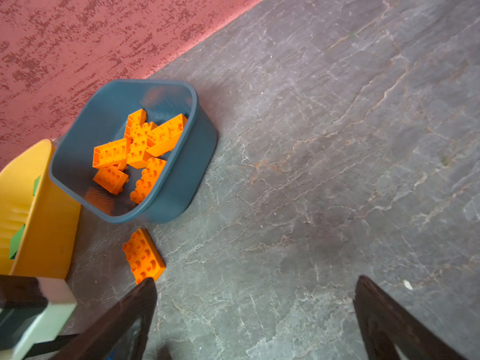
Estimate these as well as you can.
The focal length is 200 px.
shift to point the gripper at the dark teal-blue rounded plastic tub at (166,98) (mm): 117 left / 49 up
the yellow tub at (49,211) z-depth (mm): 280
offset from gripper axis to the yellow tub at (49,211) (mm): 279 left / 82 down
